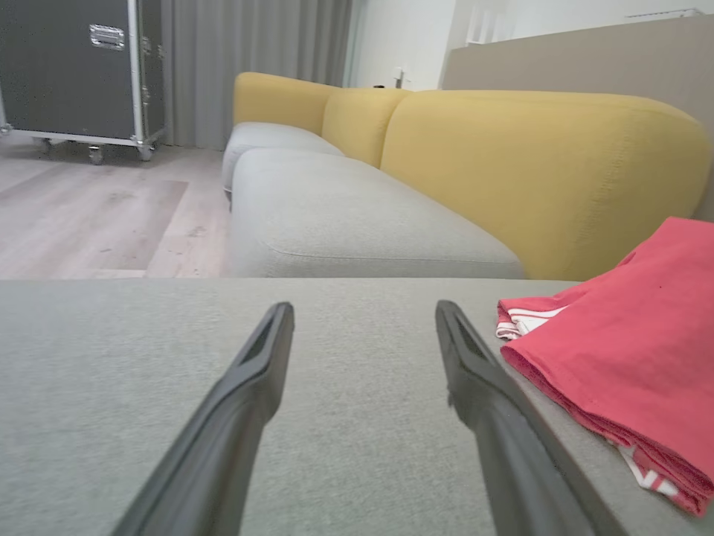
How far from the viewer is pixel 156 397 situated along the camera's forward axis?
0.677 ft

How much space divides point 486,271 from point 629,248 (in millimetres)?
298

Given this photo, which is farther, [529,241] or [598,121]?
[529,241]

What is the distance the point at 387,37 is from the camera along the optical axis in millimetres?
2417

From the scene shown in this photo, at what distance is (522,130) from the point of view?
0.840 meters

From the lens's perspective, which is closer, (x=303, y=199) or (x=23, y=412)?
(x=23, y=412)

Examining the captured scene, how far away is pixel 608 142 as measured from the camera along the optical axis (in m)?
0.653

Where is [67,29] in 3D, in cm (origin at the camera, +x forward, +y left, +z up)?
(186.7, 150.2, 124.0)

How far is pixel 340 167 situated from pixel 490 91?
486 millimetres

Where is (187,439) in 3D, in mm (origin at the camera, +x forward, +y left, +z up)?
(61, 29, -30)

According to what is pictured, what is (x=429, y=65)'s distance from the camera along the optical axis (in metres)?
1.862

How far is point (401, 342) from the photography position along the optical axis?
0.959ft

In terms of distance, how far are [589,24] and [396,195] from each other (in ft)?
3.497

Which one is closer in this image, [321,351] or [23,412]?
[23,412]

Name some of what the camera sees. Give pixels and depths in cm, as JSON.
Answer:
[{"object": "black wheeled case", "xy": [72, 66], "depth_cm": 193.8}, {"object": "grey sofa seat", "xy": [332, 217], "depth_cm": 68.3}, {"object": "garment", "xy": [667, 342], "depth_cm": 24.3}]

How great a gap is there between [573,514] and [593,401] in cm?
22.8

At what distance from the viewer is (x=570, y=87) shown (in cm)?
106.8

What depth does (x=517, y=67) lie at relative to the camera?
129.0cm
